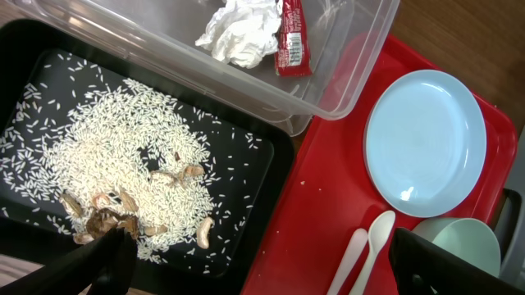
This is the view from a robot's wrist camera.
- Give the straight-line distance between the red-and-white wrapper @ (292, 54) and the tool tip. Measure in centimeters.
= 22.8
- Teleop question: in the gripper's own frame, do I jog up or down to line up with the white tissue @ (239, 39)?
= up
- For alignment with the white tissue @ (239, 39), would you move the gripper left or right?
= left
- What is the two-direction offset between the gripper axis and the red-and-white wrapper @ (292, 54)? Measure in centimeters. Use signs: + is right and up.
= (3.1, 3.8)
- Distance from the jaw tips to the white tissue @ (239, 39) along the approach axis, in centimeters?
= 21.0
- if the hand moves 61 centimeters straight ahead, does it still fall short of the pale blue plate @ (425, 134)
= No
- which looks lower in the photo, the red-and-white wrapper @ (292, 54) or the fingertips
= The fingertips
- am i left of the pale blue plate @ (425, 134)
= Yes
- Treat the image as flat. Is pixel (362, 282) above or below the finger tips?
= Below
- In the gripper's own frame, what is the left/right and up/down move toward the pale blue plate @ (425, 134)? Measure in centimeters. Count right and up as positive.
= (21.7, -6.7)
